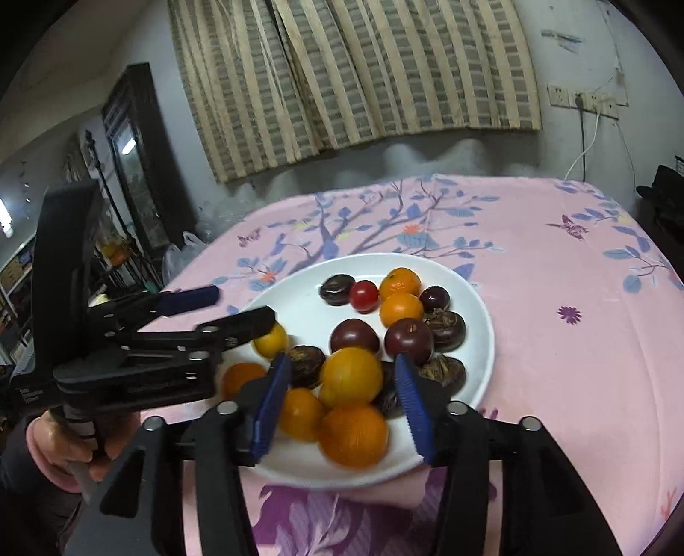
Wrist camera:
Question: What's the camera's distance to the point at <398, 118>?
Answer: 75.8 cm.

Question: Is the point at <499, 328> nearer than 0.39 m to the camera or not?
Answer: Yep.

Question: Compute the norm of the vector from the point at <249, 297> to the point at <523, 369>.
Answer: 34.7 cm.

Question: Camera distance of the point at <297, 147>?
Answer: 79.4 cm.

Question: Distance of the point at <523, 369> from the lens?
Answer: 16.8 cm.

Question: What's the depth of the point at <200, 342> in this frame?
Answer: 11.1 cm.

